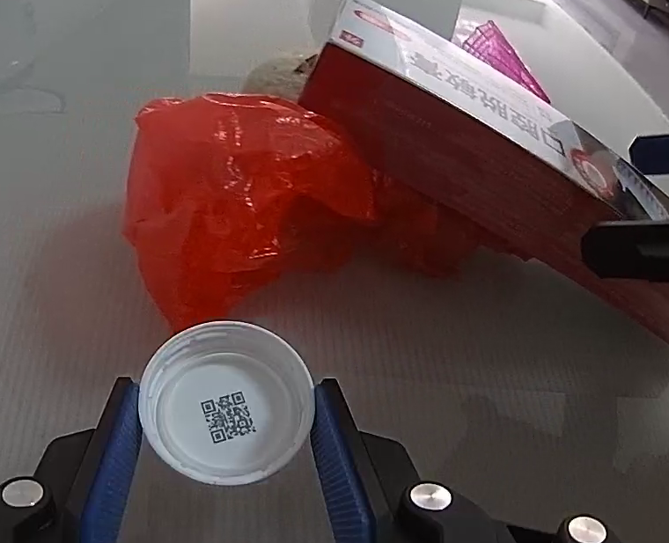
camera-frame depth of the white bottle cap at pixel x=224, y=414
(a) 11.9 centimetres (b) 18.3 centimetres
(a)

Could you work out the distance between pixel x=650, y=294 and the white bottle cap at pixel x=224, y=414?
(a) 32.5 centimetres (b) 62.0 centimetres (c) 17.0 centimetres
(c)

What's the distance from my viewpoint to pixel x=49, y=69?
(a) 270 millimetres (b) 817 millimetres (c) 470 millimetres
(a)

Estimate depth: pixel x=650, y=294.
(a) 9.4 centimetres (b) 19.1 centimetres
(b)

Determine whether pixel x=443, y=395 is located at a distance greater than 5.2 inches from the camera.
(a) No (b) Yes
(b)

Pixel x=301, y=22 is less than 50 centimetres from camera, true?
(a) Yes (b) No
(a)

